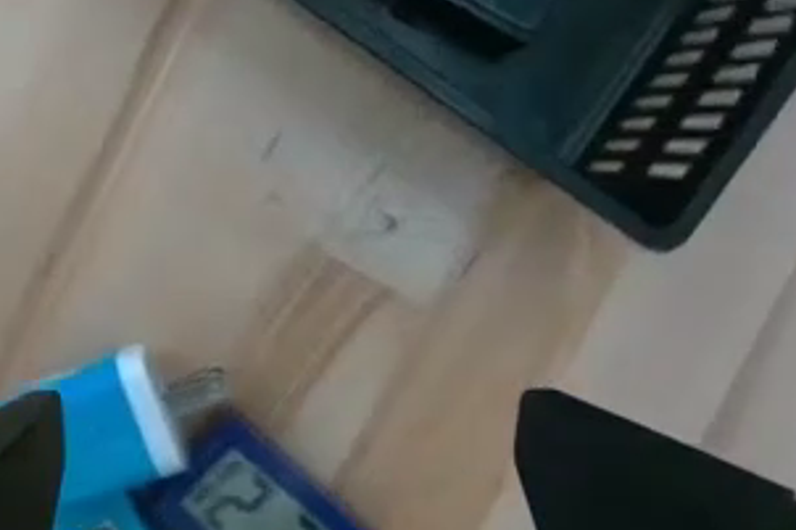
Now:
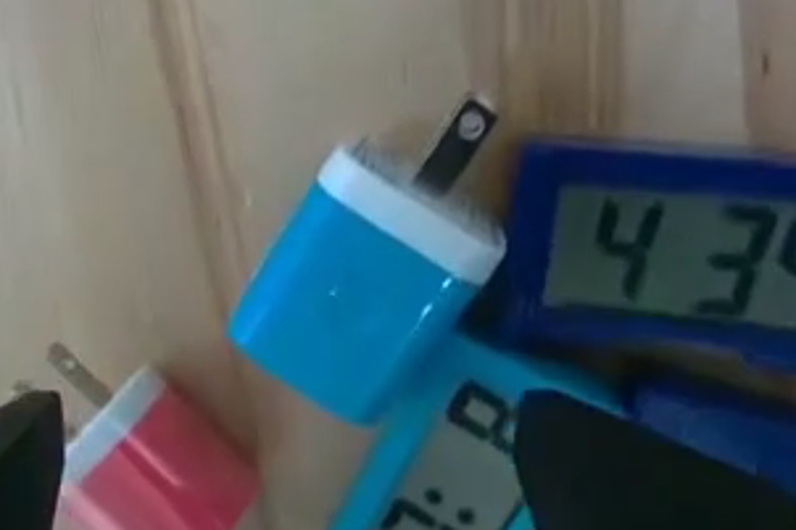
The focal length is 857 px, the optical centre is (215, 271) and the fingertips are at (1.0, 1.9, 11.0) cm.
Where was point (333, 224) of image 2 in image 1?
[109, 391]
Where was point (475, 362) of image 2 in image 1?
[123, 518]
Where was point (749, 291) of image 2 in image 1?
out of view
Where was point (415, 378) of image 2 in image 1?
[89, 506]
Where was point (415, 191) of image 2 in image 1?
[162, 403]
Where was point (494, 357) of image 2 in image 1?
[134, 521]
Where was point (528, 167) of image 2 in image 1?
[222, 426]
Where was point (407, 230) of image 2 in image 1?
[146, 422]
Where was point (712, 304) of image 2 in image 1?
out of view
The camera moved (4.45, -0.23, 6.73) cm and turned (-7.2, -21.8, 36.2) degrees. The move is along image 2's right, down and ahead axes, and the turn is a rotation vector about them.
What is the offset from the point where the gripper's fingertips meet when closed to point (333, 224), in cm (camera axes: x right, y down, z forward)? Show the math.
Match in image 1: (109, 391)
Lens distortion: small
Corrected for the turn = (109, 391) rotated by (7.2, 21.8, -36.2) degrees = (480, 228)
Disparity in x = 480 − 333 = 147 px
Pixels from centre = 480 − 215 = 265 px
Depth = (focal length × move right − pixels from centre × move ahead) ÷ disparity = (857 × 4.45 − 265 × 6.73) ÷ 147 = (3813.65 − 1783.45) ÷ 147 = 2030.2 ÷ 147 = 13.8 cm
Right of the camera = (x − centre x) × depth ÷ focal length = (333 − 215) × 13.8 ÷ 857 = 1.9 cm
Down from the camera = (y − centre y) × depth ÷ focal length = (224 − 271) × 13.8 ÷ 857 = -0.8 cm
From the fingertips = (right, down, depth) − fingertips = (1.9, -0.8, 13.8) − (1.0, 1.9, 11.0) = (0.9, -2.7, 2.8) cm
Between the fingers? no
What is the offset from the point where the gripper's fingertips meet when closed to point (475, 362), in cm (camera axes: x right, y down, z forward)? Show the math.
Match in image 1: (123, 518)
Lens distortion: small
Corrected for the turn = (123, 518) rotated by (7.2, 21.8, -36.2) degrees = (571, 326)
Disparity in x = 571 − 475 = 96 px
Pixels from centre = 571 − 215 = 356 px
Depth = (focal length × move right − pixels from centre × move ahead) ÷ disparity = (857 × 4.45 − 356 × 6.73) ÷ 96 = (3813.65 − 2395.88) ÷ 96 = 1417.77 ÷ 96 = 14.8 cm
Right of the camera = (x − centre x) × depth ÷ focal length = (475 − 215) × 14.8 ÷ 857 = 4.5 cm
Down from the camera = (y − centre y) × depth ÷ focal length = (362 − 271) × 14.8 ÷ 857 = 1.6 cm
From the fingertips = (right, down, depth) − fingertips = (4.5, 1.6, 14.8) − (1.0, 1.9, 11.0) = (3.5, -0.3, 3.8) cm
Between the fingers? no
